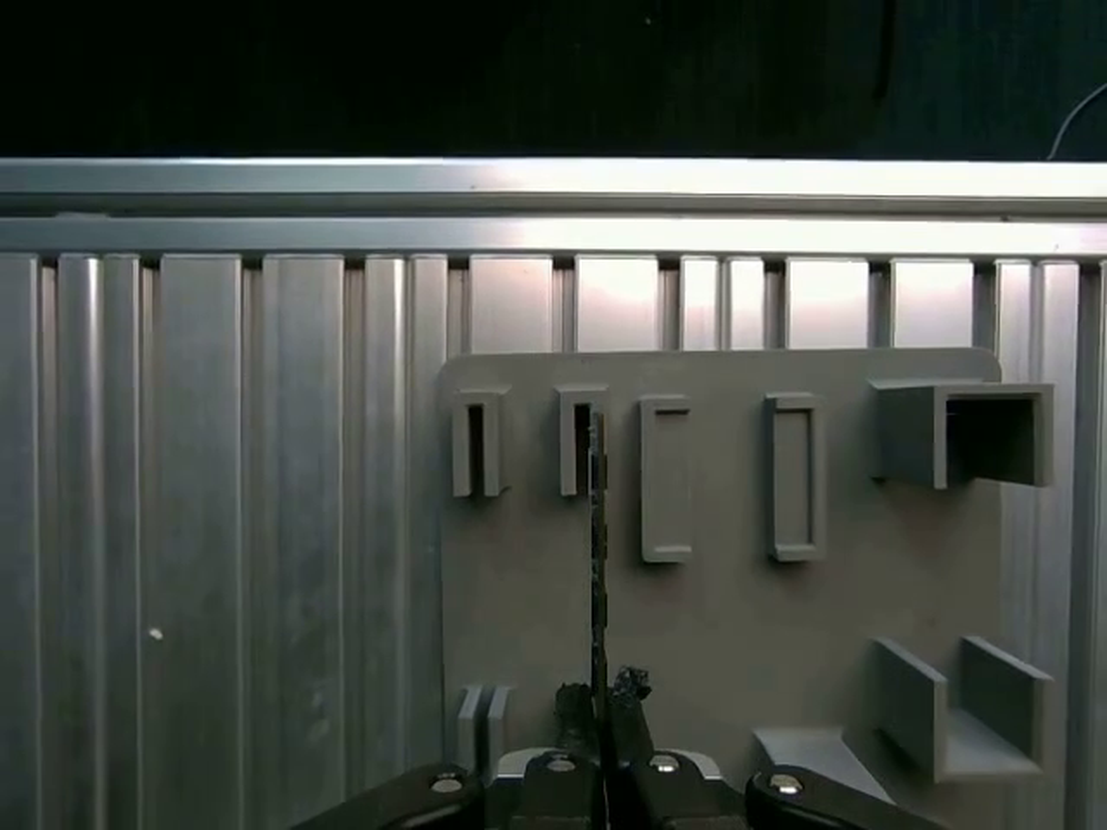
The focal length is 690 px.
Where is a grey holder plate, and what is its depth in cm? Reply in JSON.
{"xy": [767, 561], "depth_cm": 25.1}
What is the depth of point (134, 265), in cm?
25.8
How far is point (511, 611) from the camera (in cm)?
25.4
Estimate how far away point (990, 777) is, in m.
0.21
